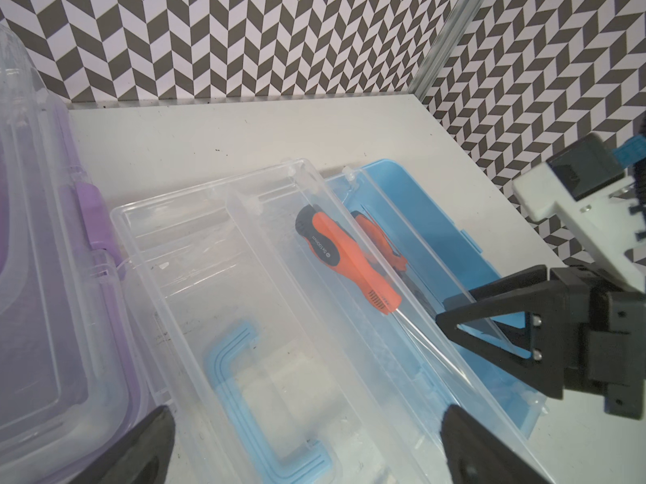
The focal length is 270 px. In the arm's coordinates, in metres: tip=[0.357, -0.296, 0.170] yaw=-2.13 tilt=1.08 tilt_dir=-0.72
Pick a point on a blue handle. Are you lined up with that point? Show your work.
Blue handle: at (231, 398)
Spot straight below the gripper: (231, 427)
Offset right in the picture ~ -0.002 m
Offset up in the picture ~ 0.020 m
Picture right, in the arm's axes = (cos(yaw), sin(yaw)) = (cos(-2.13), sin(-2.13)) = (-0.531, -0.848)
Picture up, in the arm's axes = (-sin(yaw), cos(yaw)) = (0.848, -0.531)
Move = offset right * picture right + offset up * picture up = -0.002 * (-0.531, -0.848) + 0.020 * (0.848, -0.531) = (0.018, -0.009) m
Goal = tip + move = (0.357, -0.296) + (0.018, -0.009) = (0.375, -0.305) m
Distance to move = sqrt(0.018**2 + (-0.009)**2) = 0.02012 m
Lined up (within 0.02 m)? 0.02012 >= 0.02, so no
